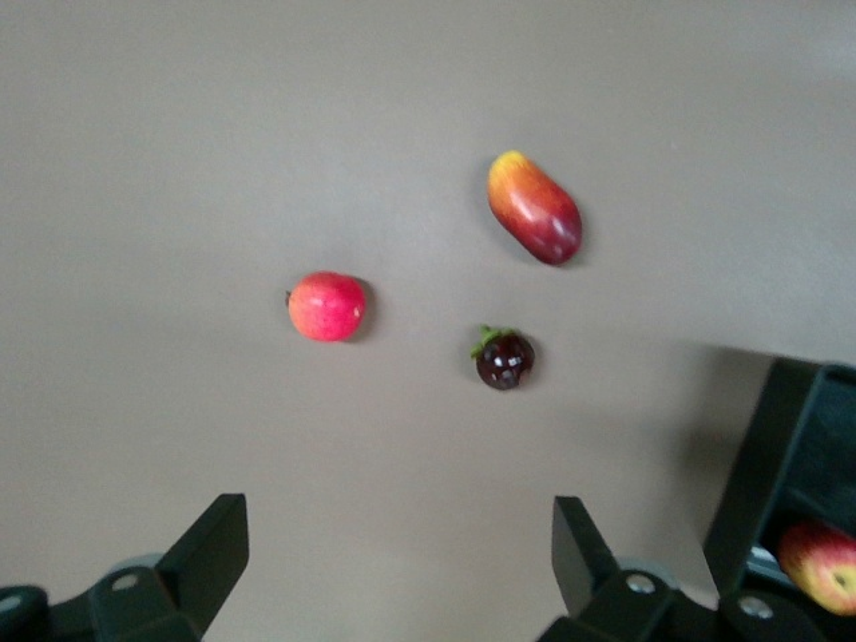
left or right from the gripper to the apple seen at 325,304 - Left.
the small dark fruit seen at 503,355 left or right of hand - Right.
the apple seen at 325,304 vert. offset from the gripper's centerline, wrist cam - 0.05 meters up.
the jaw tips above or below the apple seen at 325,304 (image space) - Below.
